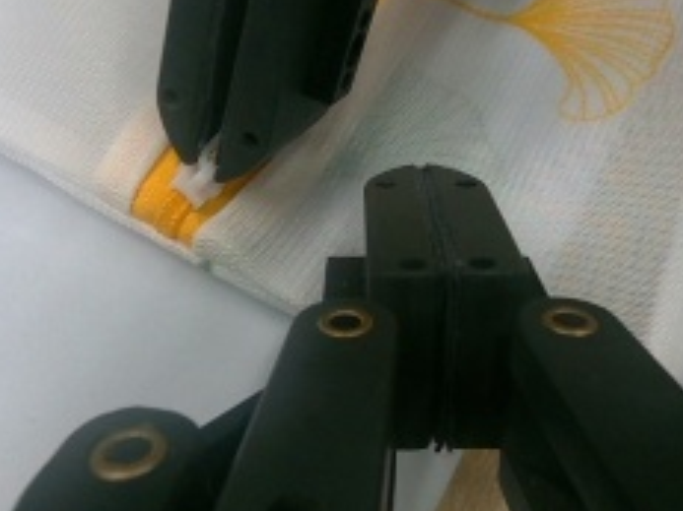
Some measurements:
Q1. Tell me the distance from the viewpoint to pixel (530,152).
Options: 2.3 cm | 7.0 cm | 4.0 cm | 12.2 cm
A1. 12.2 cm

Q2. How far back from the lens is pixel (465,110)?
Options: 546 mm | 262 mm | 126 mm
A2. 126 mm

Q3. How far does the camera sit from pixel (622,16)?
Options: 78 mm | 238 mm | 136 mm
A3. 136 mm

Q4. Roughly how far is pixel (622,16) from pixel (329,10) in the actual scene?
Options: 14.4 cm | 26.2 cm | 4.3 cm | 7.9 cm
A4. 7.9 cm

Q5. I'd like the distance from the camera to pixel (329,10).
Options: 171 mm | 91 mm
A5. 91 mm

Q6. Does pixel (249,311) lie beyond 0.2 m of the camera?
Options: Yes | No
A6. No

